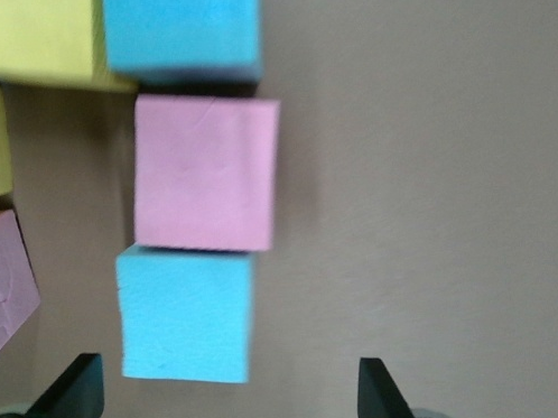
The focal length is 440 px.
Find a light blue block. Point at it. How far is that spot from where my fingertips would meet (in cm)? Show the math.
Where the fingertips would meet: at (231, 379), depth: about 16.4 cm
Light blue block: at (184, 300), depth: about 18.5 cm
Forward = object depth - fingertip depth = 18.5 - 16.4 = 2.1 cm
Right of the fingertips: about -2.1 cm
Down from the fingertips: about -2.6 cm
Total distance = sqrt(forward^2 + right^2 + down^2) = sqrt(2.1^2 + (-2.1)^2 + (-2.6)^2) = 3.9 cm
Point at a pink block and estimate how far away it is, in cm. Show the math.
Location: (204, 148)
Edge pixels: (202, 248), (207, 98)
Apparent span = sqrt((207 - 202)^2 + (248 - 98)^2) = 150 px
Actual span: about 6.2 cm
Distance from the camera = focal length * actual span / apparent span = 440 * 6.2 / 150 = 18.2 cm
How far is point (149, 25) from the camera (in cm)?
17.2
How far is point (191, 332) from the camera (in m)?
0.187
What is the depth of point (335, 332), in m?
0.255
